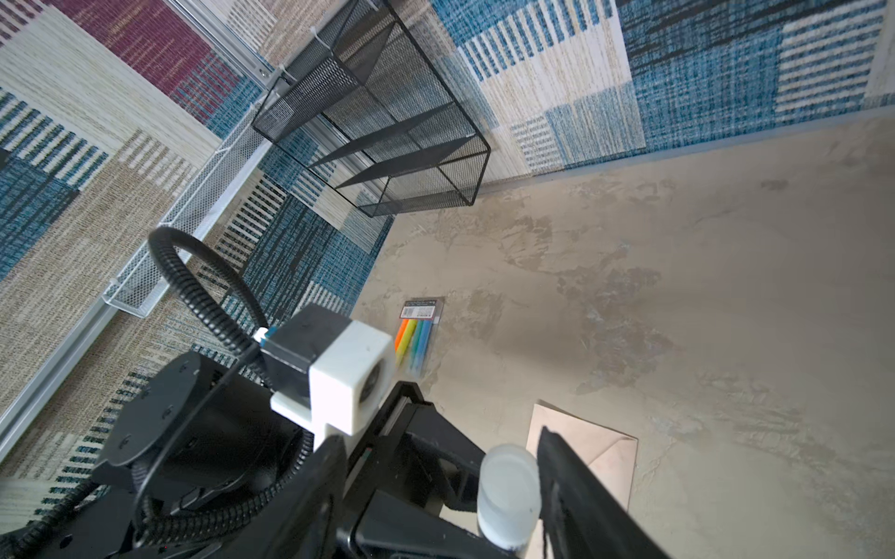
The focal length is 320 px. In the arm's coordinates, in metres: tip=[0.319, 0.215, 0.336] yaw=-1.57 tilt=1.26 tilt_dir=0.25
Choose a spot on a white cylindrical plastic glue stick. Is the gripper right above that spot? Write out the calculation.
White cylindrical plastic glue stick: pixel (508, 513)
Going straight down, the gripper lands at: (513, 481)
Error right in the image ~ -0.003 m
Error up in the image ~ -0.009 m
Image right, in the arm's axes = (cos(yaw), sin(yaw)) = (cos(-1.57), sin(-1.57)) = (0.001, -1.000)
Image up, in the arm's axes = (-sin(yaw), cos(yaw)) = (1.000, 0.001)
Move = error right * image right + error up * image up = -0.003 * (0.001, -1.000) + (-0.009) * (1.000, 0.001) = (-0.009, 0.003) m
New position = tip + move = (0.319, 0.215) + (-0.009, 0.003) = (0.310, 0.218) m
Length of the move = sqrt((-0.009)**2 + 0.003**2) = 0.009 m
Lined up (within 0.02 m)? 0.009 < 0.02, so yes
